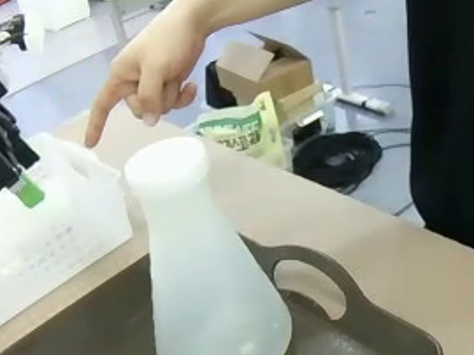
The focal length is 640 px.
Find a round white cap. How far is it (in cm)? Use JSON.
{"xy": [169, 167], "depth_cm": 36.6}
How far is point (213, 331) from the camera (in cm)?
41.6
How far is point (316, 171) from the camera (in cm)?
223.9
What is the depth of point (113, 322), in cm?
52.4
